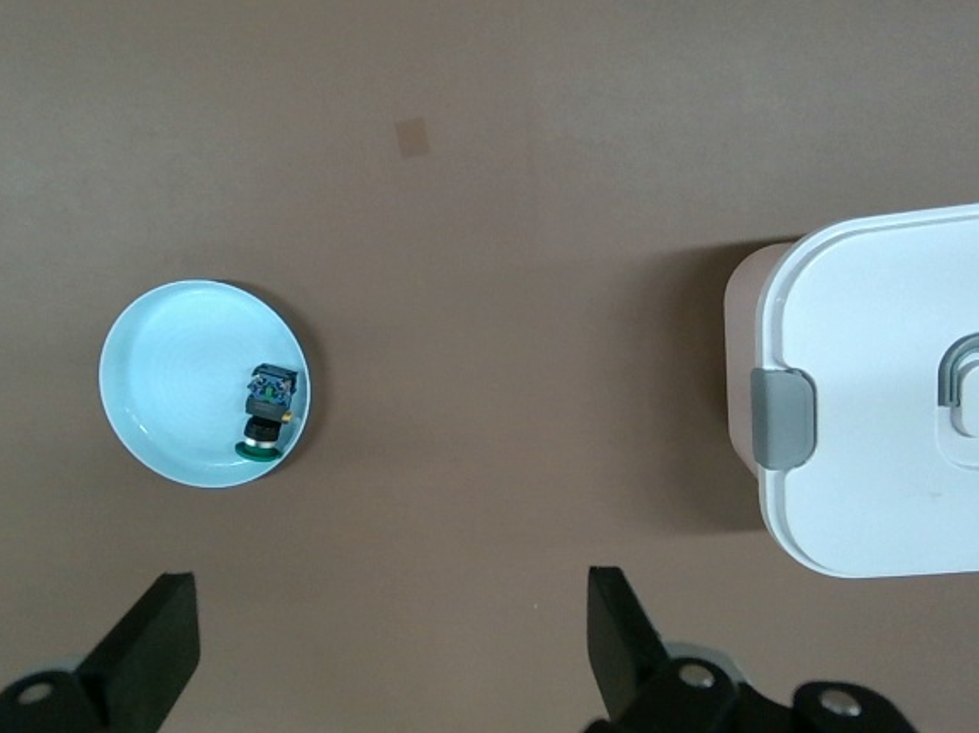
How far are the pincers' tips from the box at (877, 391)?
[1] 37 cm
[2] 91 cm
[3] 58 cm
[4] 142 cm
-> 1
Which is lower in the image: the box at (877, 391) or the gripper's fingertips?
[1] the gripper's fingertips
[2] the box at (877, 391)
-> 1
